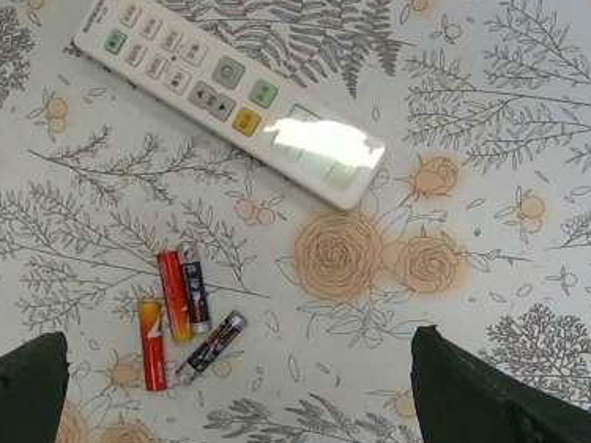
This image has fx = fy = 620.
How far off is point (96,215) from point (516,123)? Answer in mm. 199 millimetres.
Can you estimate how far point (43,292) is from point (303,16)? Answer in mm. 182 millimetres.
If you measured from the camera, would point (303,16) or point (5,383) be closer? Point (5,383).
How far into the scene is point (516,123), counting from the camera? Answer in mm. 286 millimetres.
